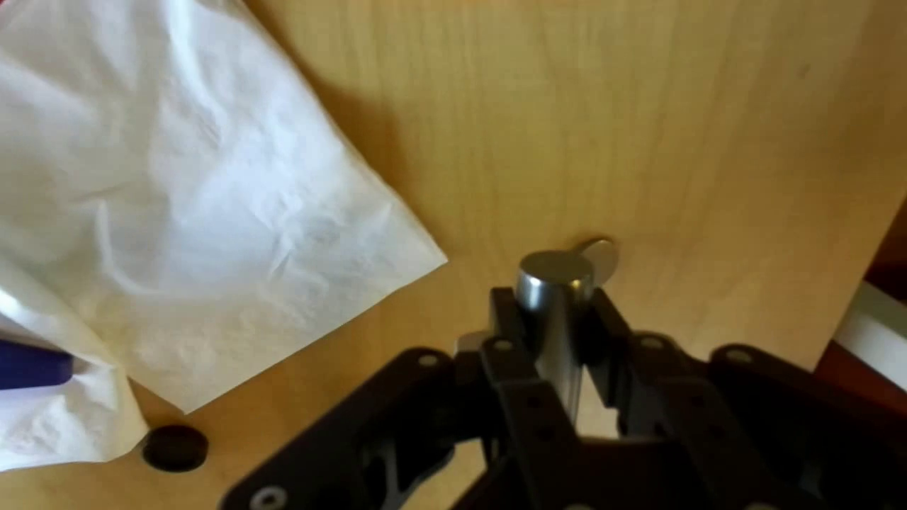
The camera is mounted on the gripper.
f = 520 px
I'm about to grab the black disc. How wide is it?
Roughly 33 millimetres.
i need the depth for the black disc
Around 277 millimetres.
